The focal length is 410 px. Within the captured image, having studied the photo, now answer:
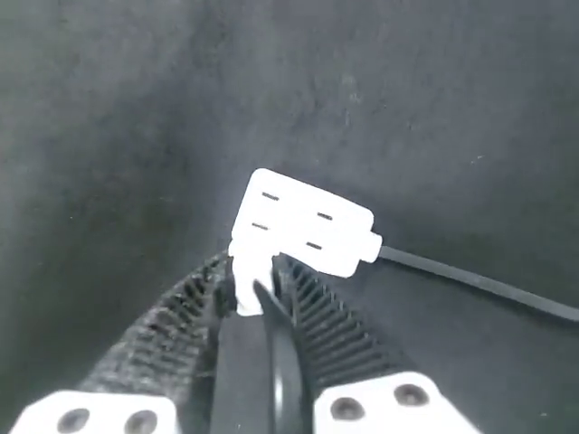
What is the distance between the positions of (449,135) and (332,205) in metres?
0.058

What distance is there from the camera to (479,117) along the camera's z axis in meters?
0.165

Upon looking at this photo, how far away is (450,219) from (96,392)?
0.140 meters

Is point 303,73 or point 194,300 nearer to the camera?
point 194,300

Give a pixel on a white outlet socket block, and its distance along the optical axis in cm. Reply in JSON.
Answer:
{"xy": [303, 221], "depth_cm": 15.2}

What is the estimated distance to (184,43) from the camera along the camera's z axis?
0.173m

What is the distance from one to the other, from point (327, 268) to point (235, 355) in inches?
2.41

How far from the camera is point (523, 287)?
165mm

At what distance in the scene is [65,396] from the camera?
2.94 inches

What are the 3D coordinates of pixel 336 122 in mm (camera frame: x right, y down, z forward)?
(21, -36, 170)

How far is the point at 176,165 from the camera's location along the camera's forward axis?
175mm

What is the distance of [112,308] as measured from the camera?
178 millimetres

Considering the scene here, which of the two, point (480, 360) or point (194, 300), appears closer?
point (194, 300)

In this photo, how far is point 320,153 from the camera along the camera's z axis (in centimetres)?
17.0

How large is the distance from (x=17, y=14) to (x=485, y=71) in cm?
19.8

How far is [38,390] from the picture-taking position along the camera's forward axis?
18.1 cm

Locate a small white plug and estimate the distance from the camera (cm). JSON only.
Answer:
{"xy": [247, 287], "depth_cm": 12.2}

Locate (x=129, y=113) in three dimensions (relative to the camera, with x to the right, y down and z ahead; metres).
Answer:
(-0.066, -0.041, 0.176)
